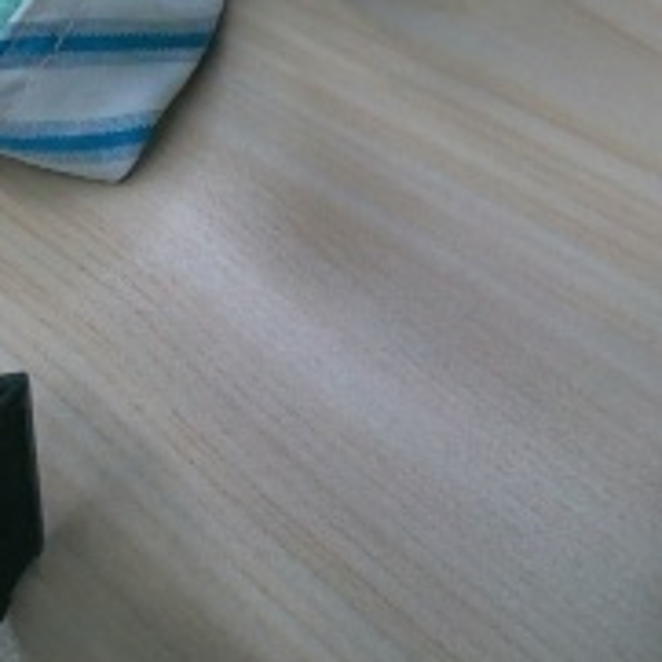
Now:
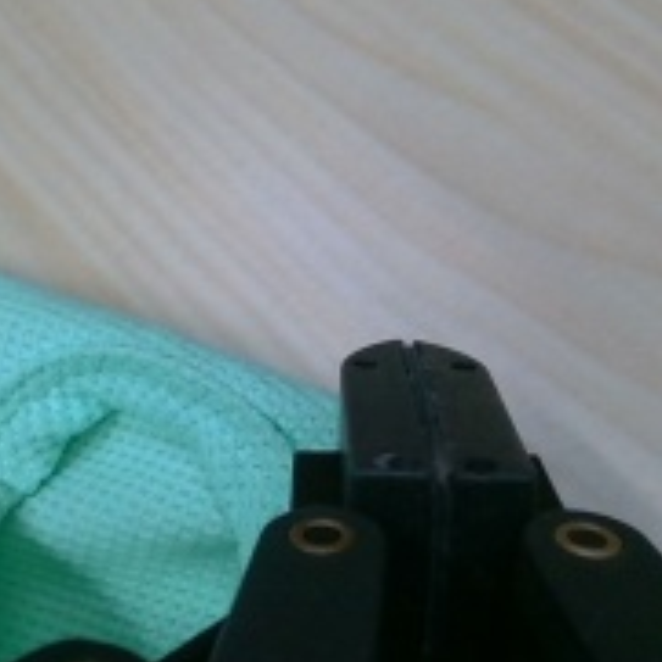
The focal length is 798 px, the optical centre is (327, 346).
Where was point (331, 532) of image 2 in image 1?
on the gripper
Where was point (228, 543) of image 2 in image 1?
out of view
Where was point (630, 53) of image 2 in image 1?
out of view
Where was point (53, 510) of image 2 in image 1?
out of view
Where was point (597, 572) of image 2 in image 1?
on the gripper
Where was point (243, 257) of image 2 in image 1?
out of view
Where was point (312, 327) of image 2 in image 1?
out of view
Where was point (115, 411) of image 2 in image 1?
out of view
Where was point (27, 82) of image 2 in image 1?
out of view
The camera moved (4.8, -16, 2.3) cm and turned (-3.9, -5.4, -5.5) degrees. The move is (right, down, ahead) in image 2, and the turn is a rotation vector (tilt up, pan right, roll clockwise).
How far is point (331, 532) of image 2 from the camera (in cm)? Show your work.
Same point in image 1: it moves with the camera, so can't triangulate
Depth by eye: about 7.2 cm
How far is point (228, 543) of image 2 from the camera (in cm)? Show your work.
Same point in image 1: out of view, so can't triangulate
Depth by eye: about 11.5 cm
